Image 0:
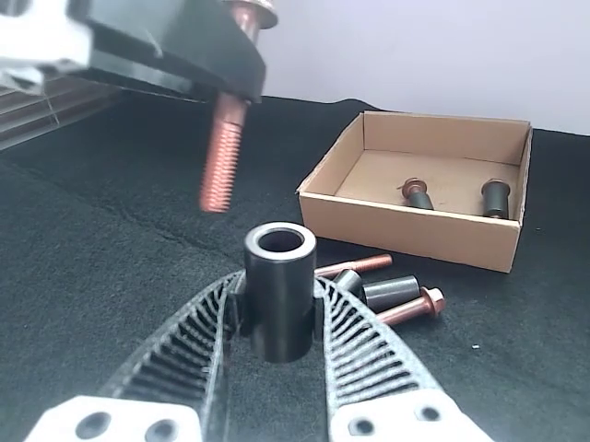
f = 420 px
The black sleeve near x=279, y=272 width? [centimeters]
1.9
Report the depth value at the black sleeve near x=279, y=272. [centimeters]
11.2
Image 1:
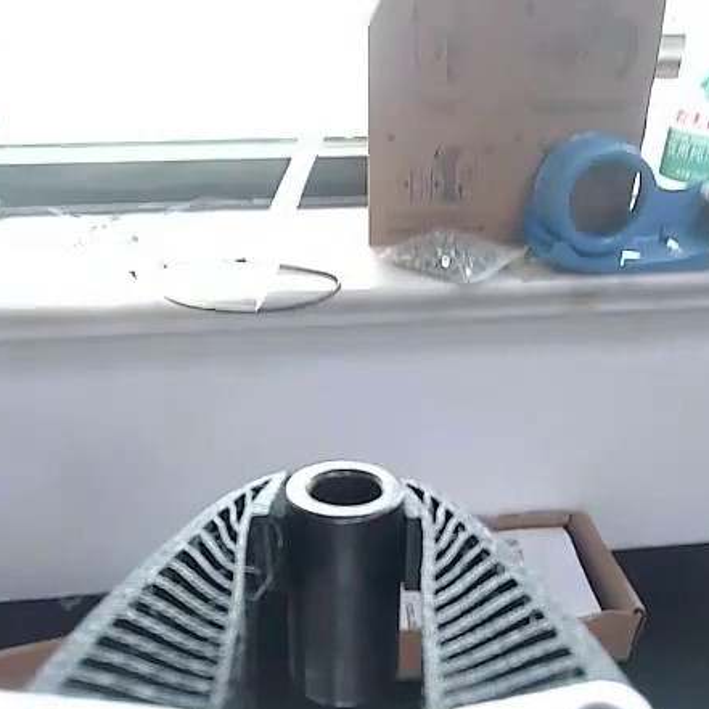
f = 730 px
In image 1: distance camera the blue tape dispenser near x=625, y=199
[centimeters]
47.7
